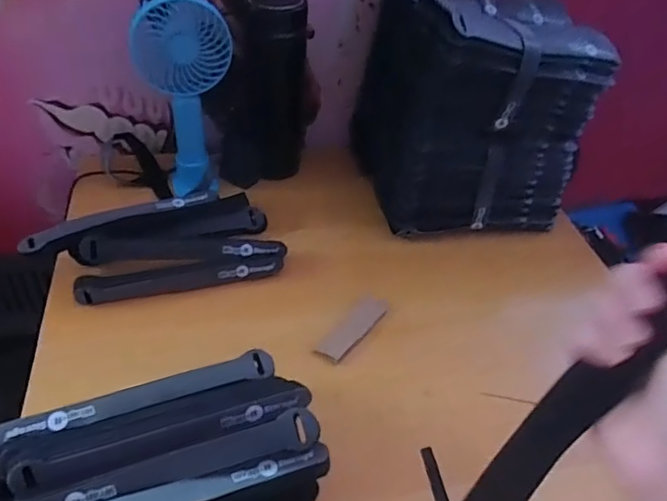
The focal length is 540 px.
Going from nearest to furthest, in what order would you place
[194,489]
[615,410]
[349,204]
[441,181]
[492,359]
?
1. [615,410]
2. [194,489]
3. [492,359]
4. [441,181]
5. [349,204]

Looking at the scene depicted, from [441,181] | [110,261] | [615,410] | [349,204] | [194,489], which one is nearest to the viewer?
[615,410]

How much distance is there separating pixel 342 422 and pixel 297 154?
0.387 meters

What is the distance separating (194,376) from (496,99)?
1.376ft

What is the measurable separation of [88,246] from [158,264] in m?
0.081

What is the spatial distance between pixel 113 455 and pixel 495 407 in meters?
0.289

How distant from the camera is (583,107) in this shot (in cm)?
63.7

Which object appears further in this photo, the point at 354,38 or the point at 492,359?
the point at 354,38

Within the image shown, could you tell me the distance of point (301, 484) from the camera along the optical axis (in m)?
0.374

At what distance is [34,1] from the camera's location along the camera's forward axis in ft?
2.021

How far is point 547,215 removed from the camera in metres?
0.691

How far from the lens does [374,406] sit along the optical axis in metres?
0.489

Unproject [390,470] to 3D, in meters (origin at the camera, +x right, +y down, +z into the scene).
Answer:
(0.047, 0.180, 0.443)

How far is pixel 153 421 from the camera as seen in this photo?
378mm

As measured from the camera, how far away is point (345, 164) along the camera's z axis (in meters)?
0.777

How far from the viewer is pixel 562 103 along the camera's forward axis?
2.044 ft

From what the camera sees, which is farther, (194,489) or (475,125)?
(475,125)

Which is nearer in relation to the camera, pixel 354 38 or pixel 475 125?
pixel 475 125

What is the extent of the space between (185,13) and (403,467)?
49.9 cm

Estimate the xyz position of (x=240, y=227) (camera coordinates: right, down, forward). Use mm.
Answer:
(-107, -27, 619)

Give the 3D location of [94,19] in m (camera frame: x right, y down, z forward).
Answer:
(-0.289, -0.279, 0.641)

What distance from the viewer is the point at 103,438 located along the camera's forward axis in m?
0.360

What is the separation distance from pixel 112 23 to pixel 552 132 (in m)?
0.542
